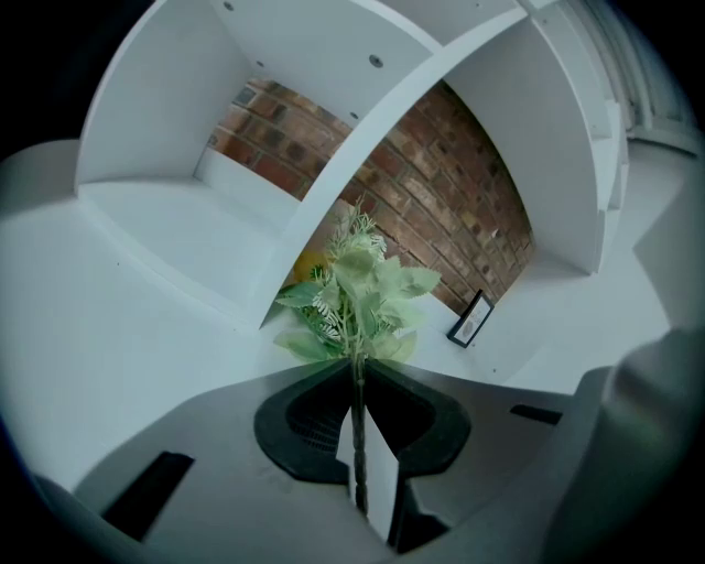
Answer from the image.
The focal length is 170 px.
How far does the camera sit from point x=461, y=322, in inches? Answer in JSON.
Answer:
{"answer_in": 19.2}
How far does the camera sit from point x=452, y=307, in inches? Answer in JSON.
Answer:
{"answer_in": 22.5}
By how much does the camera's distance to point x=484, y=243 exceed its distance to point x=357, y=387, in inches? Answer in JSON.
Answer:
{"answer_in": 14.2}
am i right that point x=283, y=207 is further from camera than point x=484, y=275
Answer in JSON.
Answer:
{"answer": false}
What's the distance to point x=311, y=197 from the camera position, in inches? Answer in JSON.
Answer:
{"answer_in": 3.3}
